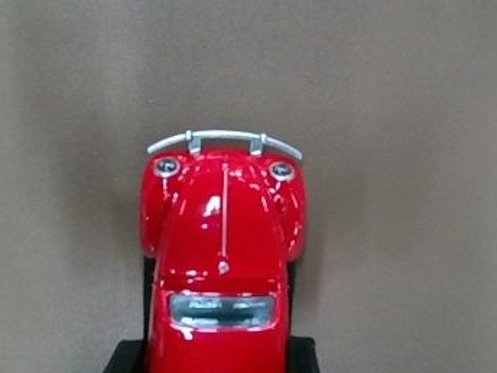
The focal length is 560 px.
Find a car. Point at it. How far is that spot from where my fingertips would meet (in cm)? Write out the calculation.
Where the fingertips would meet: pixel (216, 369), depth ≈ 16.4 cm
Car: pixel (223, 198), depth ≈ 13.5 cm
Forward = object depth - fingertip depth = 13.5 - 16.4 = -2.9 cm
Right of the fingertips ≈ 0.4 cm
Down from the fingertips ≈ -5.2 cm
Straight-line distance = √(forward² + right² + down²) = √((-2.9)² + 0.4² + (-5.2)²) = 6.0 cm
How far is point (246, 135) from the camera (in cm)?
16.2
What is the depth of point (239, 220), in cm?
13.5
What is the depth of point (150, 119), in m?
0.162
